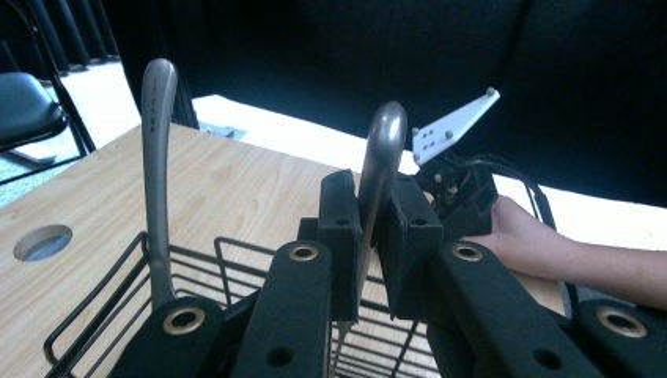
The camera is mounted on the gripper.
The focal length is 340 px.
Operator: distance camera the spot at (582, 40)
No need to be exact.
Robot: 901 mm
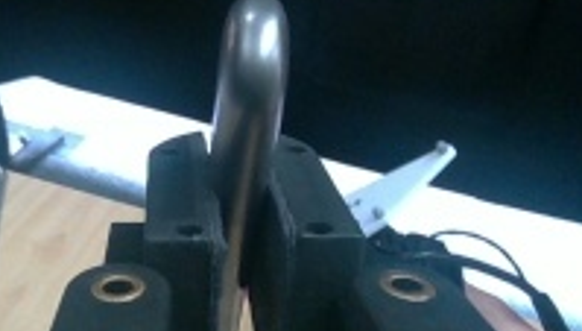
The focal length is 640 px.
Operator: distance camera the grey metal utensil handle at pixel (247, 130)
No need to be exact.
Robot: 85 mm
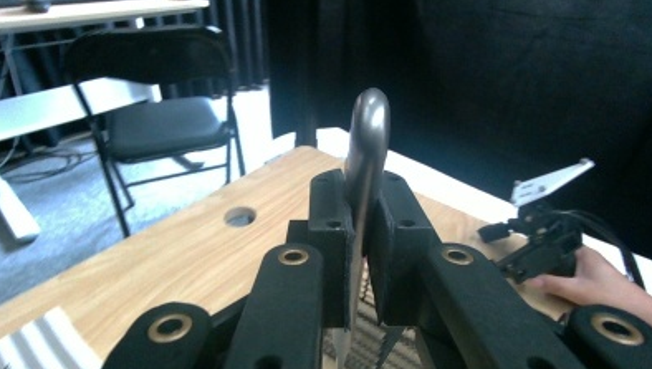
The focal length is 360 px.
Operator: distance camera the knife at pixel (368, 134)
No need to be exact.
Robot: 80 mm
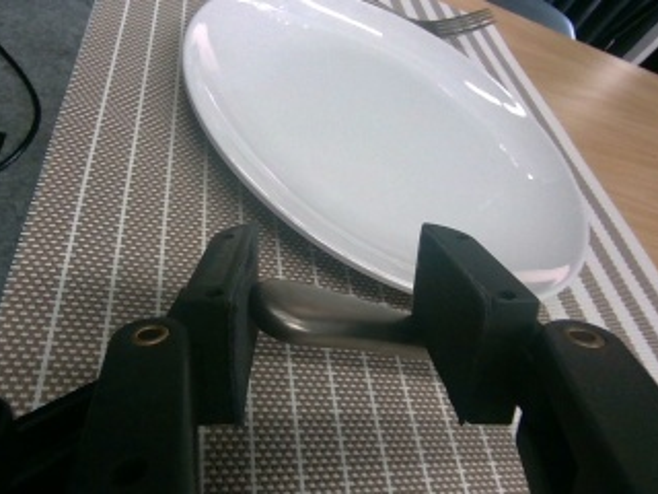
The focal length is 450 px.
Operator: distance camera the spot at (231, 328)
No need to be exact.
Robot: 74 mm
